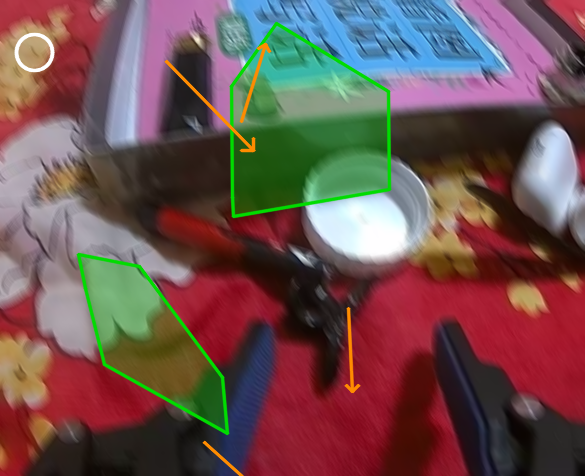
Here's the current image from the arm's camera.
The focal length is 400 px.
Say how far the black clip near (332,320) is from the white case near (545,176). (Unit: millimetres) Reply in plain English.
They're about 115 millimetres apart.
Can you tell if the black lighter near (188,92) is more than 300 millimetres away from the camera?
No.
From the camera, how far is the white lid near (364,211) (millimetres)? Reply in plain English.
Around 156 millimetres.
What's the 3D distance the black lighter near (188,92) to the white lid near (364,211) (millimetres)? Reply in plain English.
About 88 millimetres.
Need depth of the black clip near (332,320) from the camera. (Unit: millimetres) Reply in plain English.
Looks like 125 millimetres.
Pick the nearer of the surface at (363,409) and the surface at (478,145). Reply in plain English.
The closer one is the surface at (363,409).
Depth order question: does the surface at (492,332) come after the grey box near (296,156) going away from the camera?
No.
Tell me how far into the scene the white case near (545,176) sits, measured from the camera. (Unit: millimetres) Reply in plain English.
149 millimetres.
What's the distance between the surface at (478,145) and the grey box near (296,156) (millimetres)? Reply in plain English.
Estimated: 93 millimetres.
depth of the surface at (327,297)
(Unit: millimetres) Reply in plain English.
127 millimetres.
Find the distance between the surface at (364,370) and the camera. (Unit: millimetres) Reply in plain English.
The surface at (364,370) sits about 127 millimetres away.
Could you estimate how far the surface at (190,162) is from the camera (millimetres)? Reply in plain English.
The depth is 143 millimetres.
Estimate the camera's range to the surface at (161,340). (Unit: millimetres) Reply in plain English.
127 millimetres, roughly.
